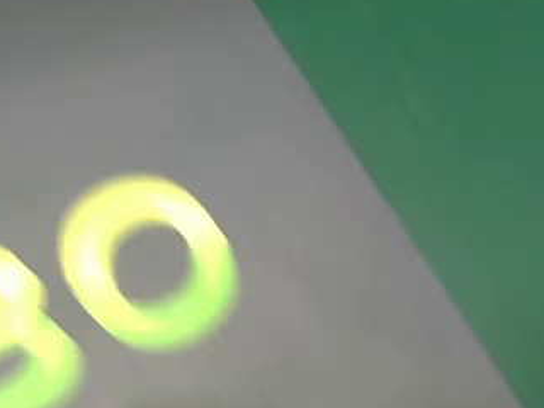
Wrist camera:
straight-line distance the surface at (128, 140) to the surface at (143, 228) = 2.3 centimetres
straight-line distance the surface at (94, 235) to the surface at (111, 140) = 2.4 centimetres
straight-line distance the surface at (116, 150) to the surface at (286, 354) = 6.4 centimetres
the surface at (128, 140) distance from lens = 14.6 centimetres
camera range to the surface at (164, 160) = 14.5 centimetres
